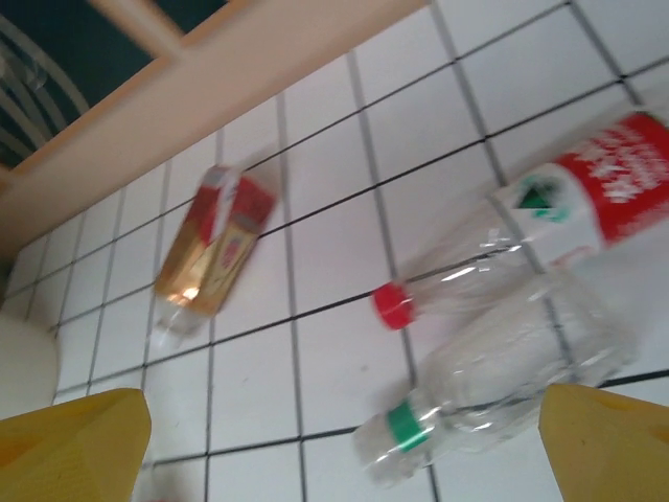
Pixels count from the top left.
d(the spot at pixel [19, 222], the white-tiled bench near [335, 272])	62.3 cm
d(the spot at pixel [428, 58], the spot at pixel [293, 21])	15.6 cm
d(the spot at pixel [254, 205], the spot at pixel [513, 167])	23.5 cm
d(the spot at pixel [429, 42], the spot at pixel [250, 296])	31.1 cm
